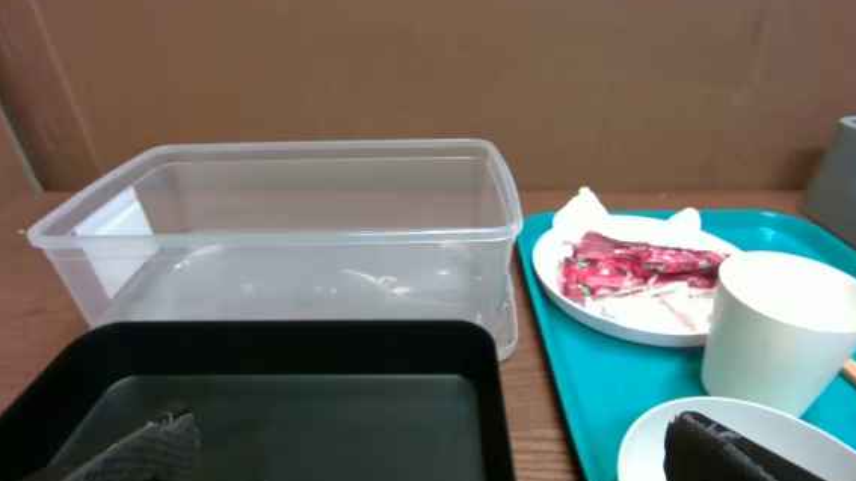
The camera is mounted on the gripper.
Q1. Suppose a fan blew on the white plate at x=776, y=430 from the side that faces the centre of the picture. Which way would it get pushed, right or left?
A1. right

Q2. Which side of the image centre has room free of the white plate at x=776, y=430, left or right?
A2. left

